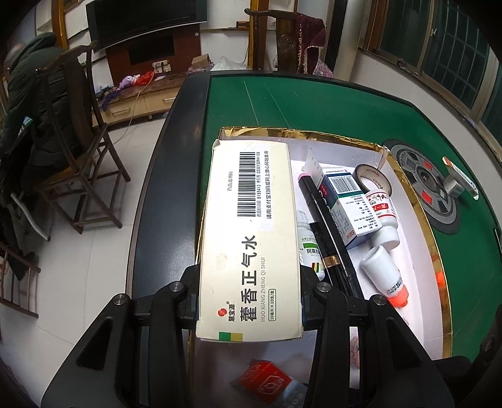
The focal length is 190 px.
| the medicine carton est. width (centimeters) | 4.5 |
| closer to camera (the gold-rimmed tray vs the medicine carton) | medicine carton |
